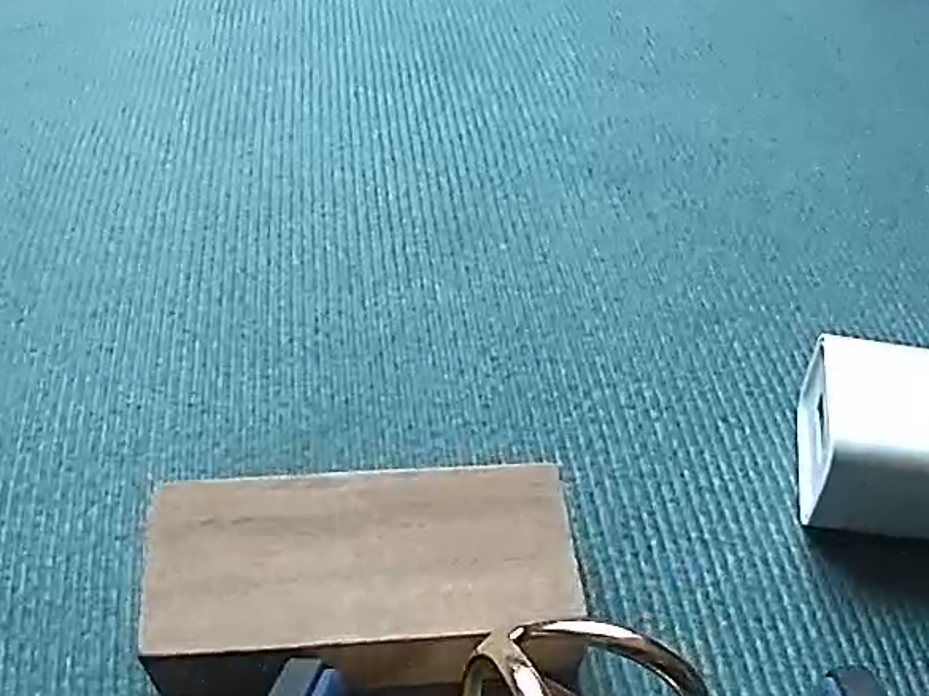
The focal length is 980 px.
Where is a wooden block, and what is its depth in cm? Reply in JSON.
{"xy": [389, 579], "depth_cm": 12.5}
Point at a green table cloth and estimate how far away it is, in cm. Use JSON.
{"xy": [27, 270], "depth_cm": 17.4}
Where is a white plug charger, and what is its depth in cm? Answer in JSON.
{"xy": [918, 442], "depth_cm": 14.0}
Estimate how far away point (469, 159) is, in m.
0.21
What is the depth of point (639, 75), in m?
0.24
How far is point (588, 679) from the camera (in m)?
0.13
